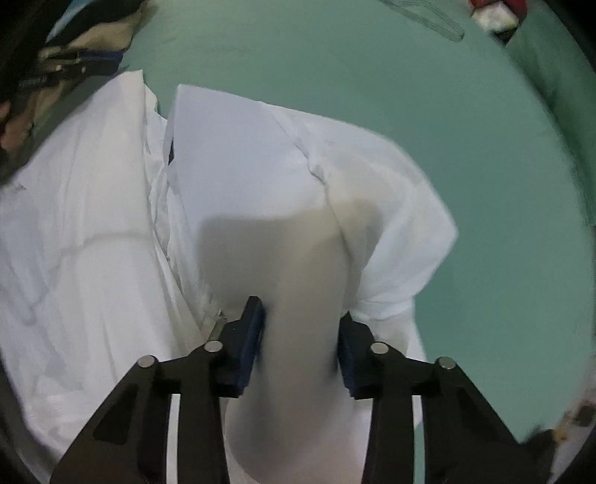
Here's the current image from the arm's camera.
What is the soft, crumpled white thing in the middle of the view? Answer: A piece of white cloth
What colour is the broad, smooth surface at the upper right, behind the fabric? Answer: It is a muted green.
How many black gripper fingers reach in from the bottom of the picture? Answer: Two
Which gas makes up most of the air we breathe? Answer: Nitrogen
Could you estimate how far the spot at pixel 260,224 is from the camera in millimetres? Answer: 114 mm.
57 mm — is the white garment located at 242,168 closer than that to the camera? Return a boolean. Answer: false
